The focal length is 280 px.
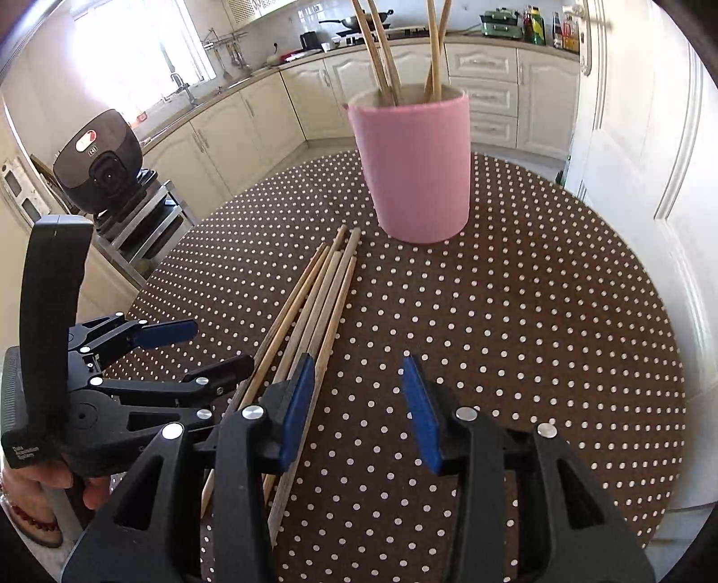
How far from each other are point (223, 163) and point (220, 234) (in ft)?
4.83

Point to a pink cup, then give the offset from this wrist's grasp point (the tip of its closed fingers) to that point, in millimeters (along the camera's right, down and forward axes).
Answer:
(415,166), offset (35, -114, 26)

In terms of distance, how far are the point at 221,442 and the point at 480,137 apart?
5.980ft

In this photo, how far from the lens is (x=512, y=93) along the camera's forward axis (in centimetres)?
103.0

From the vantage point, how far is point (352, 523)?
11.0 cm

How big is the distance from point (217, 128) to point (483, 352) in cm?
175.3

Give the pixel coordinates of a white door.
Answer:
(637, 157)

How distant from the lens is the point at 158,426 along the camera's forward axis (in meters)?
0.07

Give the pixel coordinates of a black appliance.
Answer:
(103, 157)

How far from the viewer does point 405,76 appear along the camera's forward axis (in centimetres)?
124.1

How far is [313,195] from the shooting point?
0.29m

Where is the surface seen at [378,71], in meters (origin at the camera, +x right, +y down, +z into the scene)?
(0.016, -0.161, 0.154)

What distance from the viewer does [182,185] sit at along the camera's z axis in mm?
1211

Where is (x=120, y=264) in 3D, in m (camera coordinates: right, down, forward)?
(-0.704, -0.087, 0.601)

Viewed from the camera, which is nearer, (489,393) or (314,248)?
(489,393)

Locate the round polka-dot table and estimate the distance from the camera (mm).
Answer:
(539, 314), 152 mm

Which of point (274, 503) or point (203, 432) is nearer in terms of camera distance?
point (203, 432)

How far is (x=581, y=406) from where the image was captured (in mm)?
112

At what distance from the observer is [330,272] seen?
0.667 ft
